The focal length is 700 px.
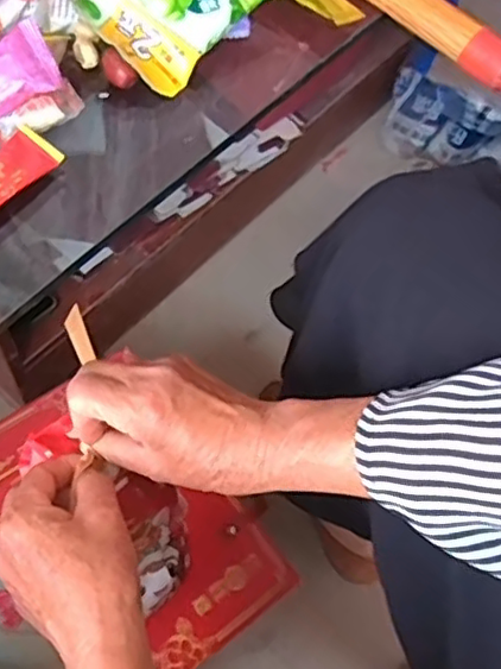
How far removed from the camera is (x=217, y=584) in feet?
1.910

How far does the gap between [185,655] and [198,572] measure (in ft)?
0.210

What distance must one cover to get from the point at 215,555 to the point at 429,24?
0.426m

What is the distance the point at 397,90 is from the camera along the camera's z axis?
1050 mm

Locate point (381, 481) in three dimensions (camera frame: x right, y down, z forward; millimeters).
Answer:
(64, 74, 363)

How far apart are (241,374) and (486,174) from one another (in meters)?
0.485

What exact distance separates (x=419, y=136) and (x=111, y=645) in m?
0.890

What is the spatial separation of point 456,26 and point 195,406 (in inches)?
11.54

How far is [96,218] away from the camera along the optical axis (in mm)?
1779

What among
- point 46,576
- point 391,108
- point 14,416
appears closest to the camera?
point 46,576

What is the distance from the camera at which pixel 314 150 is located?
1060 mm

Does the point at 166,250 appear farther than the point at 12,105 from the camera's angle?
Yes

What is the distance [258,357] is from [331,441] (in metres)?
0.519

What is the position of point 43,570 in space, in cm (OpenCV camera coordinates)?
(-10.7, 12.2, 35.0)

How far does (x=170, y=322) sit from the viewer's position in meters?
0.943

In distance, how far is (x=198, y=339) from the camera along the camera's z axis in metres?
0.965

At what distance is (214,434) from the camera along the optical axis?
39.1cm

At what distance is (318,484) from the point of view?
38.5cm

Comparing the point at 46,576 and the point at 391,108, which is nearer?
the point at 46,576

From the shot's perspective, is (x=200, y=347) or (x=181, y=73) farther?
(x=200, y=347)

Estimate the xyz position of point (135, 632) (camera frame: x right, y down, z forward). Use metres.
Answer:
(-0.056, 0.144, 0.334)

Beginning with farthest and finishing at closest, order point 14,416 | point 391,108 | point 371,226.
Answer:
1. point 391,108
2. point 14,416
3. point 371,226

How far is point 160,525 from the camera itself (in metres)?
0.495
